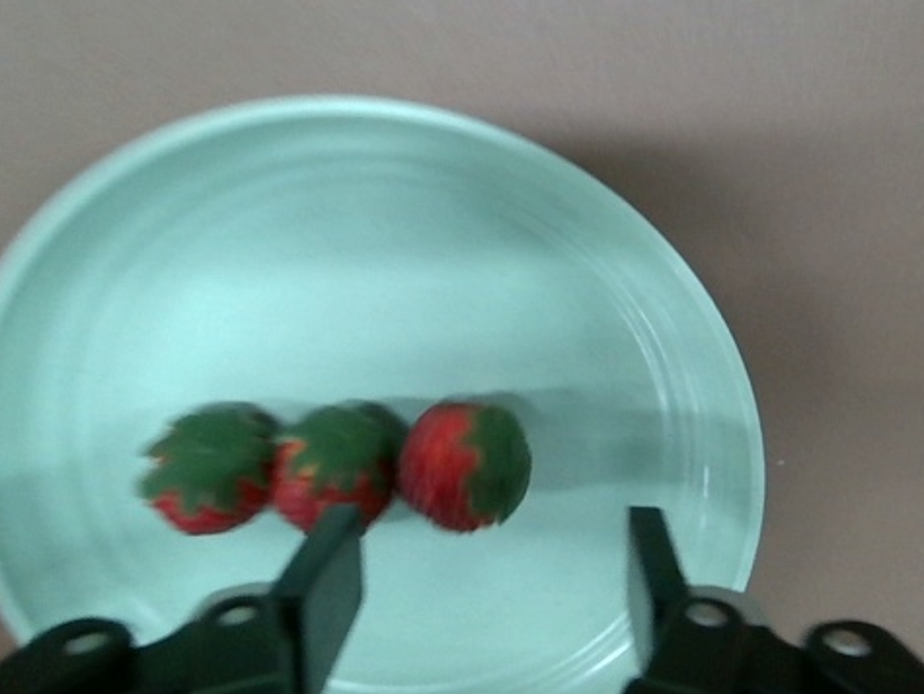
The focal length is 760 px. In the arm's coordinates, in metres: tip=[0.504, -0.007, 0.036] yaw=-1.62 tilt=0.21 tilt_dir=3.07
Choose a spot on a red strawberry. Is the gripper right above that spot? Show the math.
Red strawberry: pixel (466, 453)
Spot straight below the gripper: (497, 495)
Gap right in the picture ≈ -0.008 m
Gap up in the picture ≈ 0.011 m
Picture right, in the arm's axes = (cos(yaw), sin(yaw)) = (cos(-1.62), sin(-1.62)) = (-0.049, -0.999)
Picture up, in the arm's axes = (-sin(yaw), cos(yaw)) = (0.999, -0.049)
Move = gap right × picture right + gap up × picture up = -0.008 × (-0.049, -0.999) + 0.011 × (0.999, -0.049) = (0.011, 0.007) m
Goal = tip + move = (0.504, -0.007) + (0.011, 0.007) = (0.515, 0.000) m
Length of the move = √(0.011² + 0.007²) = 0.013 m
Lined up (within 0.02 m)? 0.013 < 0.02, so yes
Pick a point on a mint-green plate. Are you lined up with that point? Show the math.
Mint-green plate: pixel (293, 254)
Spot straight below the gripper: (497, 495)
Gap right in the picture ≈ -0.052 m
Gap up in the picture ≈ 0.054 m
Picture right, in the arm's axes = (cos(yaw), sin(yaw)) = (cos(-1.62), sin(-1.62)) = (-0.049, -0.999)
Picture up, in the arm's axes = (-sin(yaw), cos(yaw)) = (0.999, -0.049)
Move = gap right × picture right + gap up × picture up = -0.052 × (-0.049, -0.999) + 0.054 × (0.999, -0.049) = (0.056, 0.049) m
Goal = tip + move = (0.504, -0.007) + (0.056, 0.049) = (0.560, 0.042) m
Length of the move = √(0.056² + 0.049²) = 0.074 m
Lined up (within 0.02 m)? 0.074 ≥ 0.02, so no
